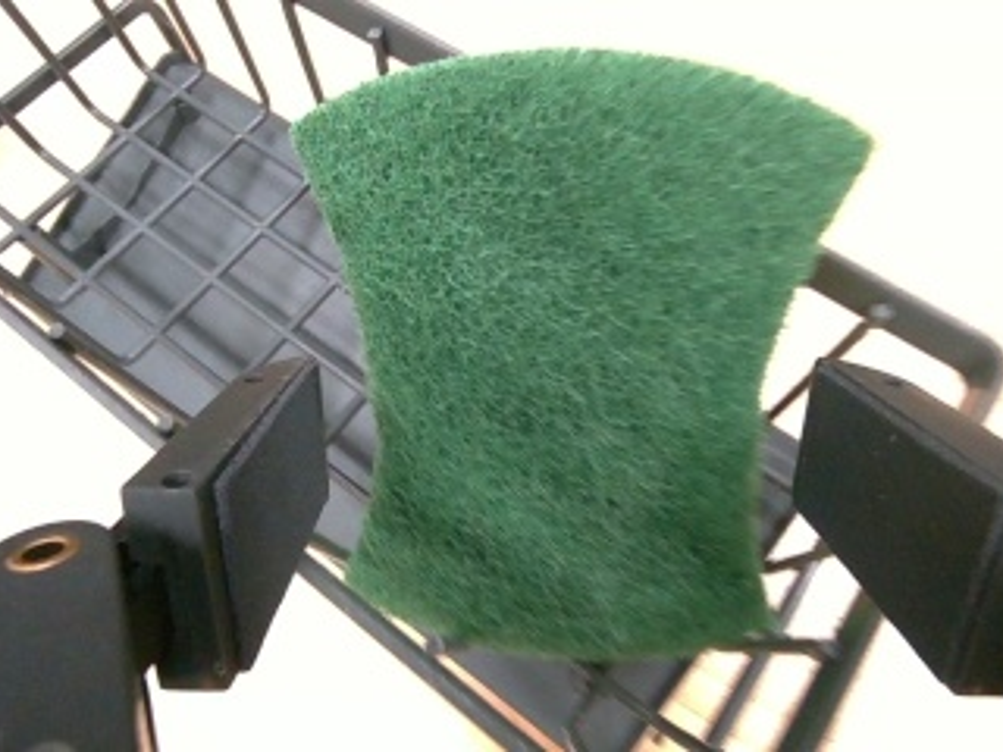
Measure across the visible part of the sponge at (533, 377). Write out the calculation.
Actual size ≈ 10.1 cm
Endpoints: (481, 642), (599, 52)
Apparent size = √((599 - 481)² + (642 - 52)²) = 602 px
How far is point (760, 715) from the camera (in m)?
0.18
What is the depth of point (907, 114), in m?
0.25
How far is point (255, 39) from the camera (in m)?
0.27
